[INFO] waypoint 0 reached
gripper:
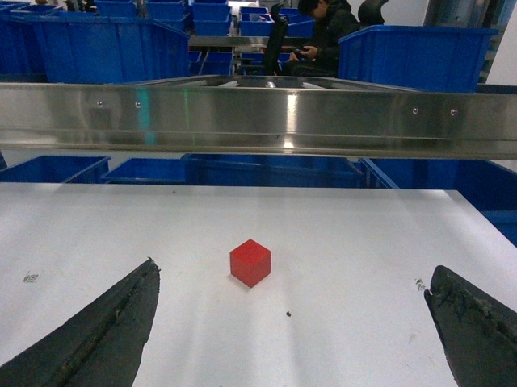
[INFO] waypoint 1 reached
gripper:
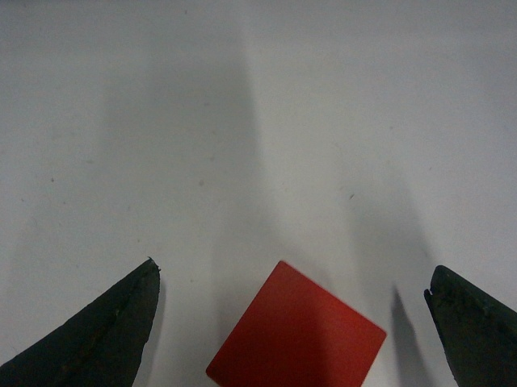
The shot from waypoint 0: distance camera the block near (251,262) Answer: Around 36.2 cm.
